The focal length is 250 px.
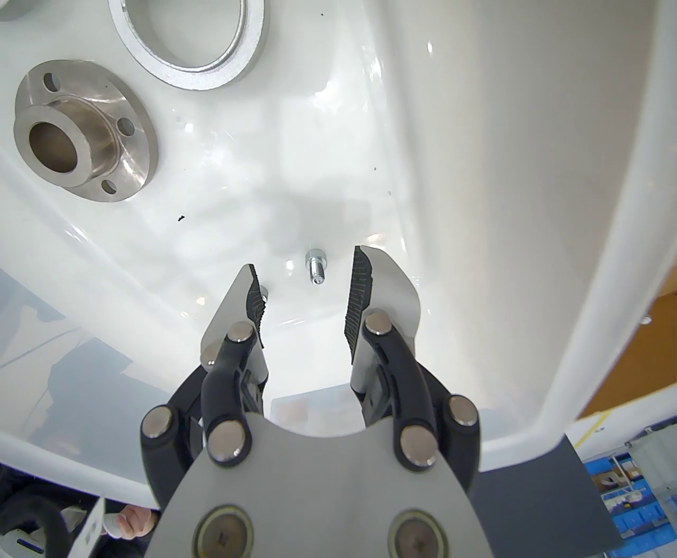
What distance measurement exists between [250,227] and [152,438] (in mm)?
99

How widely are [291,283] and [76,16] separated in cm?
14.8

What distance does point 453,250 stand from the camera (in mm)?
149

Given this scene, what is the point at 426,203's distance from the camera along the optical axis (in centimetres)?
13.0

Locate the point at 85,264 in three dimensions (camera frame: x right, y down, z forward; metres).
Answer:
(-0.143, -0.005, 0.149)

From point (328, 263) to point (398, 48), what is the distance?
10.6 centimetres

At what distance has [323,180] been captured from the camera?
0.122m

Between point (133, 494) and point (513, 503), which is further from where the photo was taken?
point (513, 503)

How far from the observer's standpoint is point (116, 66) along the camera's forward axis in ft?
0.294

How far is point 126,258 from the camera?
147 mm

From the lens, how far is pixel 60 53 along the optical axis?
85 mm

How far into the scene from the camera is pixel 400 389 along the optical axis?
0.068 meters

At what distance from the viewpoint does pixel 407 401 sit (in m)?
0.065

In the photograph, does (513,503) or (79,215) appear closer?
(79,215)

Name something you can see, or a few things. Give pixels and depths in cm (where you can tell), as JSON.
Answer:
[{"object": "white plastic tray", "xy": [502, 157], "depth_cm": 10.5}, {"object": "steel flange", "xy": [129, 157], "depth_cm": 10.4}, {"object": "small silver bolt", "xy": [314, 266], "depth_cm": 14.1}, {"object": "metal ring", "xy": [185, 79]}]

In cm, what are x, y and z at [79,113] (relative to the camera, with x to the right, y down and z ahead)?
(-8.6, -5.7, 8.4)

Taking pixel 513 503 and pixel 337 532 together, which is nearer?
pixel 337 532

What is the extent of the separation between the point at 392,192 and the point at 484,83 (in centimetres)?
5.7
